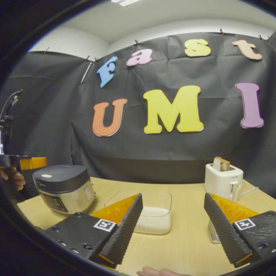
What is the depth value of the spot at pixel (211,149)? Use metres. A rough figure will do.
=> 0.58 metres
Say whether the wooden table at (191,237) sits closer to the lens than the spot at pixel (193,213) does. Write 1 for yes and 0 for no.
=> 1
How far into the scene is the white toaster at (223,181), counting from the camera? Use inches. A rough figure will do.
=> 14 inches
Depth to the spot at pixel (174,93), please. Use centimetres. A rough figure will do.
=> 70 centimetres
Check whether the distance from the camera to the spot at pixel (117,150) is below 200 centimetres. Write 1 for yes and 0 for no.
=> 1
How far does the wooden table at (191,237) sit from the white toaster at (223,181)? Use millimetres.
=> 270 millimetres
